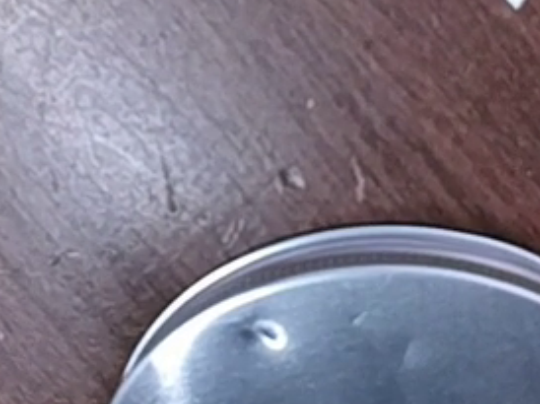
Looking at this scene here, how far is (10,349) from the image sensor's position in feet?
0.335

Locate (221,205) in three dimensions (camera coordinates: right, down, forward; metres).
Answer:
(-0.006, 0.001, 0.089)

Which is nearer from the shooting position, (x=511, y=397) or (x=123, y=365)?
(x=511, y=397)

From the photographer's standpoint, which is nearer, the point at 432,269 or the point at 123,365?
the point at 432,269

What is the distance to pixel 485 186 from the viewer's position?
8.3 centimetres

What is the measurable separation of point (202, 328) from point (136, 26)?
0.129ft

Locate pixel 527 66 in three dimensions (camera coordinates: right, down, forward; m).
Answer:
(0.032, -0.017, 0.078)

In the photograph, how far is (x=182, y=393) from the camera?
0.084 meters

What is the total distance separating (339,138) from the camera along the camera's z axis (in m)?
0.084

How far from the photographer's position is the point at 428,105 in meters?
0.081

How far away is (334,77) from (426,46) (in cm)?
1.2

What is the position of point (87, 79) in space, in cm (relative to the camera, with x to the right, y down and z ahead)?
(-2.5, -1.6, 8.8)

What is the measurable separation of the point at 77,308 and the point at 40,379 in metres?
0.016

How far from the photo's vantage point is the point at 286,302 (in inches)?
3.11

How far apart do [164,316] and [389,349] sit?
3.3cm

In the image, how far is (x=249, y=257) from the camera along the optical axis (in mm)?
90

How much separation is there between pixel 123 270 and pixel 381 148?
0.133 feet

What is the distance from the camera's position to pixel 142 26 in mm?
85

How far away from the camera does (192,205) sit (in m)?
0.090
